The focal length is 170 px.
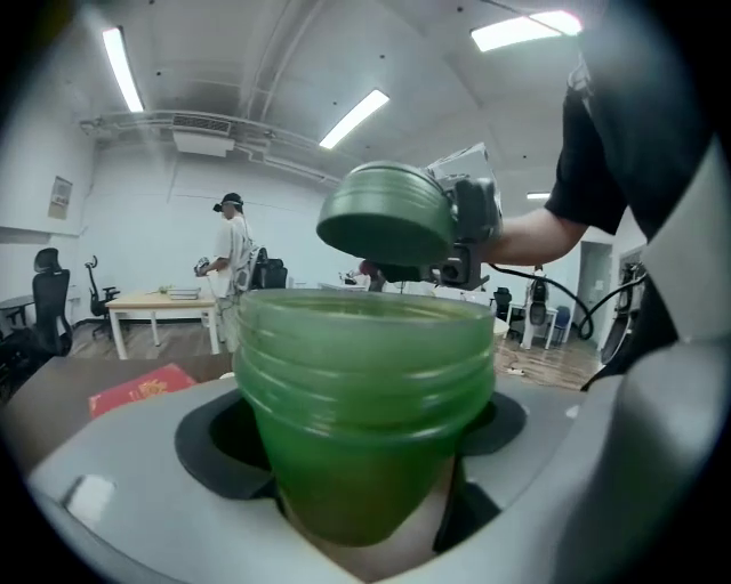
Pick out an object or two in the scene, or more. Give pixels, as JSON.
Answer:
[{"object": "green travel cup", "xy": [362, 399]}]

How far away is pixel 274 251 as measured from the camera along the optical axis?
3.069 m

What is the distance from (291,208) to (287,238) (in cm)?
63.3

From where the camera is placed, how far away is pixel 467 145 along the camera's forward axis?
2.446 meters

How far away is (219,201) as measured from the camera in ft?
7.476

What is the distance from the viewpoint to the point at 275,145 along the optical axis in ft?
7.827

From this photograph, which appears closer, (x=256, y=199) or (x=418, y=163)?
(x=256, y=199)

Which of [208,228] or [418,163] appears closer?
[208,228]

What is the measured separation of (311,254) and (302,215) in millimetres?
854

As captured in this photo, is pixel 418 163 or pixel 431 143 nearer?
pixel 431 143

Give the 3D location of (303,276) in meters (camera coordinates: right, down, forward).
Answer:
(-1.203, -0.243, 3.517)

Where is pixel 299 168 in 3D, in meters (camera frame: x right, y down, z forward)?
(-1.057, -2.109, 2.559)

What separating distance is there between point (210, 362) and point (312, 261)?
10.777ft

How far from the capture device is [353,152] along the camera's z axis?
321.0 centimetres

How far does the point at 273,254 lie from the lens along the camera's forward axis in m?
3.065

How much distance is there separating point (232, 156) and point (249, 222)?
4.330 ft

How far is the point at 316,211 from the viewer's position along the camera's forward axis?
343.8 centimetres

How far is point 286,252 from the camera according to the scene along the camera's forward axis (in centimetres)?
320.8
